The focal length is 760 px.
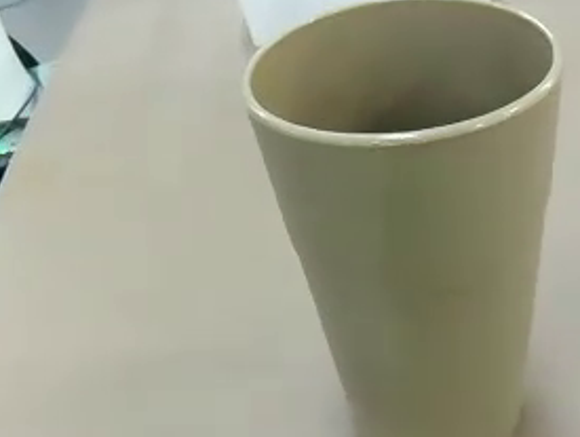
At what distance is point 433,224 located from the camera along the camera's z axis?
19.0 cm

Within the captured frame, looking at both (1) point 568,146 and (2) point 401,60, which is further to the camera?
(1) point 568,146

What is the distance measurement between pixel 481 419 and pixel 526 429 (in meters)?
0.044

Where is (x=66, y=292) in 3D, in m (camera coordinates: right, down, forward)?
(-0.123, 0.038, 0.409)

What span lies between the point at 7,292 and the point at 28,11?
3543 millimetres

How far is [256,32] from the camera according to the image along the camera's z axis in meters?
0.604

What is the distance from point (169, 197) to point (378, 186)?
0.291 m

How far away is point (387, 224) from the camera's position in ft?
0.632

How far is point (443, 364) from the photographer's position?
0.228 m

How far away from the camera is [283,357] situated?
1.113 feet

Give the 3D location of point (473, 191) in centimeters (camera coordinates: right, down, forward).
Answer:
(4.5, -0.7, 18.5)

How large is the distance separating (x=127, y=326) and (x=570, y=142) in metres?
0.268

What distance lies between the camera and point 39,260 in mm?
439

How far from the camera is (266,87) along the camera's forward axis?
0.716 feet

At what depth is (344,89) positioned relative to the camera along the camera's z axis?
246 mm

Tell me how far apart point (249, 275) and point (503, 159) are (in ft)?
0.729

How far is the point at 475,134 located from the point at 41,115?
1.615ft

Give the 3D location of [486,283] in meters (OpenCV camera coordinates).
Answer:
(0.055, 0.018, 0.209)

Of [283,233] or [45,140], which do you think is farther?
[45,140]

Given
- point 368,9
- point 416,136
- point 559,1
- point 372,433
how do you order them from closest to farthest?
point 416,136, point 368,9, point 372,433, point 559,1

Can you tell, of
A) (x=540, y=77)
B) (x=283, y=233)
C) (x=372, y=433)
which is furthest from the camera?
(x=283, y=233)

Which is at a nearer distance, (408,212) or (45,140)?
(408,212)

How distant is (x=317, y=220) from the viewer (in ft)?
0.670
